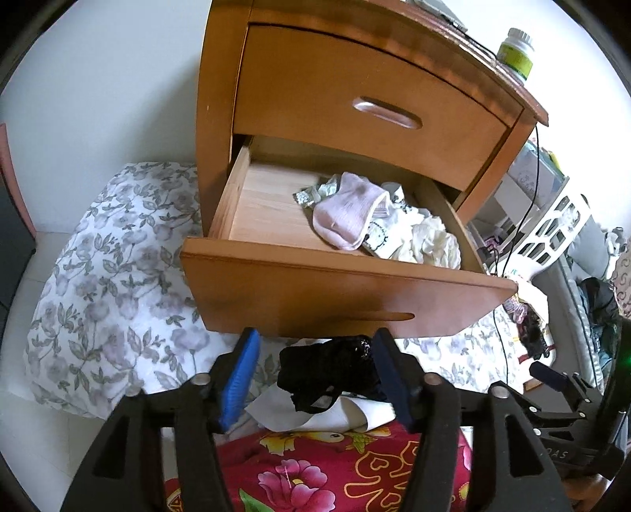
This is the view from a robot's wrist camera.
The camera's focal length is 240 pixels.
Figure out whether pixel (194, 274) or pixel (202, 300) is nearer the camera. Answer in a sentence. Comparing pixel (202, 300) with pixel (194, 274), the nearer to the camera is pixel (194, 274).
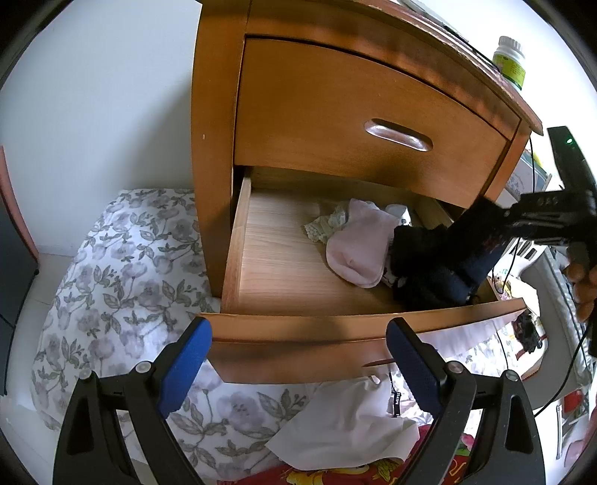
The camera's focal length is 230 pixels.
Figure out whether pixel (333, 132) or pixel (285, 96) is nearer the camera. Answer in a sentence. Comparing pixel (285, 96) with pixel (333, 132), the nearer to the camera is pixel (285, 96).
